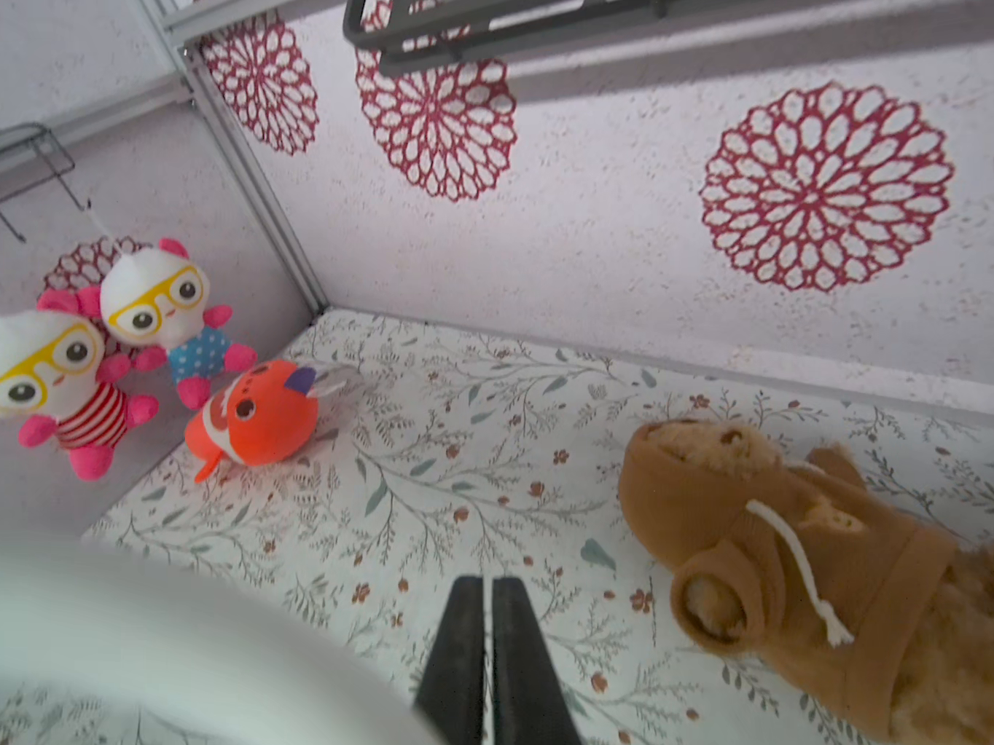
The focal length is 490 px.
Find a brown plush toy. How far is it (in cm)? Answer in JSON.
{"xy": [987, 655], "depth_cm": 21.9}
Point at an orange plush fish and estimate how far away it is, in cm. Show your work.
Position in the image: (258, 418)
Edges: (242, 374), (265, 463)
Span in the image = √((265 − 242)² + (463 − 374)²) = 92 px
True span ≈ 9.8 cm
Distance = focal length × true span / span in the image = 490 × 9.8 / 92 = 52.2 cm
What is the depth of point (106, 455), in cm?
60.1
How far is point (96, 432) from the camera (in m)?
0.587
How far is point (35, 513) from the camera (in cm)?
60.7
